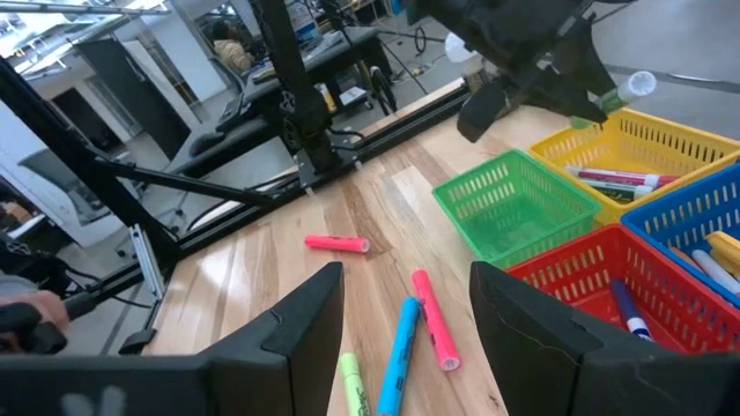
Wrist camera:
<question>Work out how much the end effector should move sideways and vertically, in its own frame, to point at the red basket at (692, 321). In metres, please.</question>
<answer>The in-plane displacement from the gripper axis to the red basket at (692, 321) amounts to 0.203 metres to the right and 0.101 metres down.</answer>
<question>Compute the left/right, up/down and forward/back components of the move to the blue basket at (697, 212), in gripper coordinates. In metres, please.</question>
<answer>Using the gripper's own axes, the move from the fingertips to the blue basket at (697, 212) is 0.250 metres to the right, 0.050 metres down and 0.182 metres forward.</answer>
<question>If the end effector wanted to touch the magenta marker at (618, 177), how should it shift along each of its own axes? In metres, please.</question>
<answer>Move the gripper 0.244 metres to the right, 0.048 metres down and 0.277 metres forward.</answer>
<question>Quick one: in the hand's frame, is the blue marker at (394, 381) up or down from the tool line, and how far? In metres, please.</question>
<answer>The up/down move of the end effector in its own frame that lines it up with the blue marker at (394, 381) is 0.194 metres down.</answer>
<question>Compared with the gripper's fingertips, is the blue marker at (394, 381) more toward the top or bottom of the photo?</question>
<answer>The blue marker at (394, 381) is closer to the bottom edge than the gripper's fingertips.</answer>
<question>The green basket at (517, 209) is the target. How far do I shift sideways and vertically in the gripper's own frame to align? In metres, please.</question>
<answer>To center the green basket at (517, 209) on the tool axis, the gripper moves 0.161 metres to the right and 0.099 metres down.</answer>
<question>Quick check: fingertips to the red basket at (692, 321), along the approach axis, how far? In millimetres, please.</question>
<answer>Around 110 millimetres forward.</answer>
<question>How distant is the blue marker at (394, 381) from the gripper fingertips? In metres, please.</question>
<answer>Around 0.246 metres to the blue marker at (394, 381).</answer>
